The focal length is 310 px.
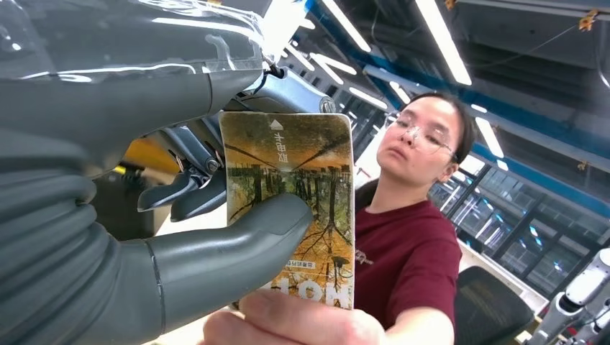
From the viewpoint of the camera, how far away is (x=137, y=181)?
51.9 centimetres

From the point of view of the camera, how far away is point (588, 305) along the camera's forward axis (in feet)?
4.434

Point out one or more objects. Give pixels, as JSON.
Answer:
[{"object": "card", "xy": [329, 194]}]
